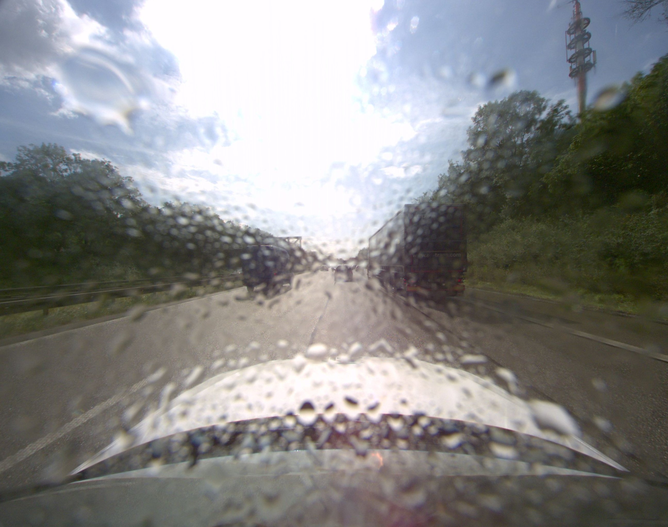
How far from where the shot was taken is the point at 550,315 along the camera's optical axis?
7.28m

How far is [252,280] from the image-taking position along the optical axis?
12.8 meters

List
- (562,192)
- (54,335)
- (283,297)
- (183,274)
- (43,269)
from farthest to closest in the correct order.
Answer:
(183,274), (43,269), (562,192), (283,297), (54,335)

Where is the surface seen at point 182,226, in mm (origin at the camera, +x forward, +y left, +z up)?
(53145, 33264, 7472)

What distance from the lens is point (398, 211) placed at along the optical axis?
1158 cm

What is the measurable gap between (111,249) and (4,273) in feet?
59.0

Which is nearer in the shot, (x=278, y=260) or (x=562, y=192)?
(x=278, y=260)

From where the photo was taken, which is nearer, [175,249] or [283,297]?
[283,297]

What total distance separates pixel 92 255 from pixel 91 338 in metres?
42.8

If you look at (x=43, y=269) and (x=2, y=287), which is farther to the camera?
(x=43, y=269)

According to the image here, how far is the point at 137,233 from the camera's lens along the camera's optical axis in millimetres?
48899

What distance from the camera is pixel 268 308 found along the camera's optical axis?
8.99m

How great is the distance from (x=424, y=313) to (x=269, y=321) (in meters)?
4.62

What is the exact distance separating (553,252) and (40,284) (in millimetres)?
45333

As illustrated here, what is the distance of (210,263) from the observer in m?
67.0

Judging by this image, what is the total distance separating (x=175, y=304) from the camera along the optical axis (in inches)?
409

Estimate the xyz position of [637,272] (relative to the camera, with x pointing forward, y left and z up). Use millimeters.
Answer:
(9879, -11814, -395)

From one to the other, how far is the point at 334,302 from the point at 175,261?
54903 mm

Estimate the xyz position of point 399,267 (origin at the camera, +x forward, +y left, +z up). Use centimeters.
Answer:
(1116, -274, -23)

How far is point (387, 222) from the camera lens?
558 inches

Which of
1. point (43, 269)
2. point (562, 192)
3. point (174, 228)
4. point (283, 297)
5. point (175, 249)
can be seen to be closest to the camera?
point (283, 297)

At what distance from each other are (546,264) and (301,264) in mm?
46190

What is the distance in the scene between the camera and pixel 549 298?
11.2 m
